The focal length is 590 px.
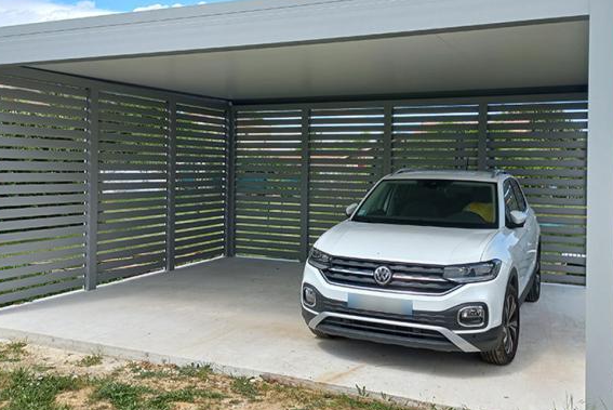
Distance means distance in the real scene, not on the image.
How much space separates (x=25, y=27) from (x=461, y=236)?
463 centimetres

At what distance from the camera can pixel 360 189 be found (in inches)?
389

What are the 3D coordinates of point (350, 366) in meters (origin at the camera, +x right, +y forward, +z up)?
(0.37, 5.03, -1.35)

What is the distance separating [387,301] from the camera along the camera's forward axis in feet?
15.5

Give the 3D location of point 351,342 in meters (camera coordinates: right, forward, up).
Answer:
(0.43, 5.66, -1.29)

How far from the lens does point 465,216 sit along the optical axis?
5.75 meters

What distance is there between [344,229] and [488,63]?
245cm

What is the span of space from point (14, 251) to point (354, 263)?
4.20m

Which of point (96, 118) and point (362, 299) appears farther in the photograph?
point (96, 118)

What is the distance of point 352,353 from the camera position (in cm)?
535

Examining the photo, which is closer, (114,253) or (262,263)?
(114,253)

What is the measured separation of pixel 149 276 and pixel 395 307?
5304mm

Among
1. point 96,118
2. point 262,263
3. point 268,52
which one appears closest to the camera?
point 268,52

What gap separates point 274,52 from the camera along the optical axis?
222 inches

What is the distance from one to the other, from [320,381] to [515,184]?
3554mm

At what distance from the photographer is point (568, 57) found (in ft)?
19.5

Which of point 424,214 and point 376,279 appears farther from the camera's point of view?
point 424,214

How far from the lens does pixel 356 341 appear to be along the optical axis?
224 inches

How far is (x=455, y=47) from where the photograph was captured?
5.25m

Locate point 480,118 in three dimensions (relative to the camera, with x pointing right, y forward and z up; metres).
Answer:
(2.62, 8.85, 1.30)

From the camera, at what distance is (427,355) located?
17.5ft

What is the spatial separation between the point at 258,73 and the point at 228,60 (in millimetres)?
1059

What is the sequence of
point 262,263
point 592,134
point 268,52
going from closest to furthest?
1. point 592,134
2. point 268,52
3. point 262,263
